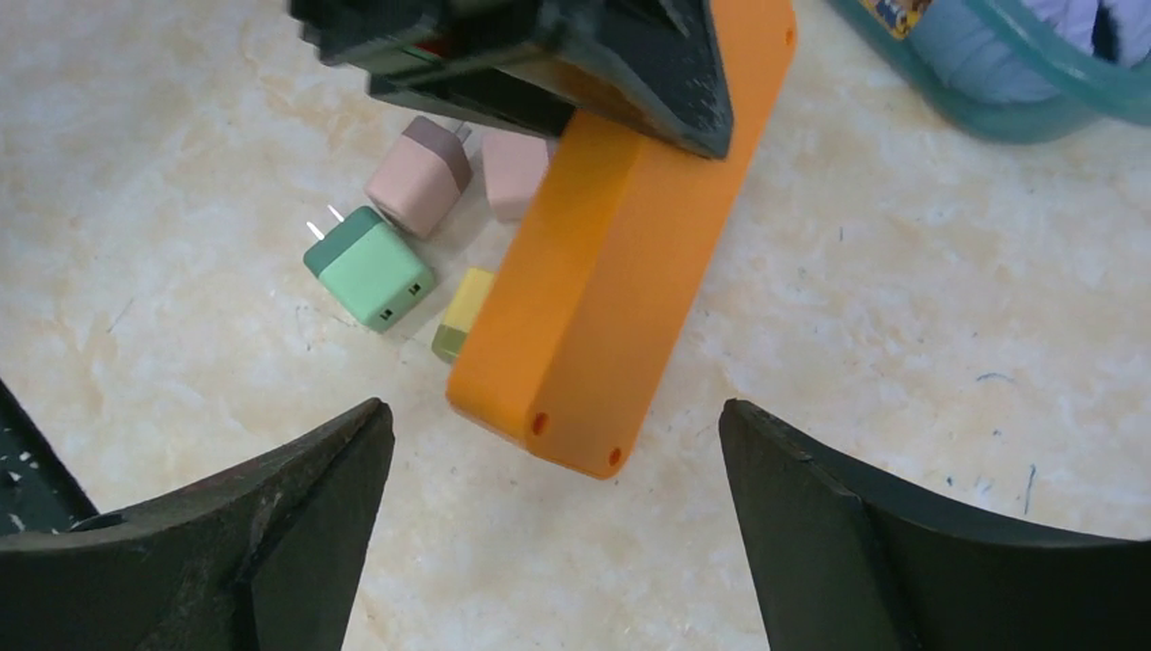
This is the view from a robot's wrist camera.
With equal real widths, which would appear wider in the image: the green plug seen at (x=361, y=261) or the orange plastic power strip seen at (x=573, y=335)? The orange plastic power strip
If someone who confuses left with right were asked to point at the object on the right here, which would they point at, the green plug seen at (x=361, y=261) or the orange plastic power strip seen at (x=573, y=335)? The green plug
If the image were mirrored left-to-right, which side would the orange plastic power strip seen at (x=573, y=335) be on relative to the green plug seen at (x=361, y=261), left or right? Left
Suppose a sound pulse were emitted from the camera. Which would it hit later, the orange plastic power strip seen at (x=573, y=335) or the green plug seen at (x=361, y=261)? The green plug
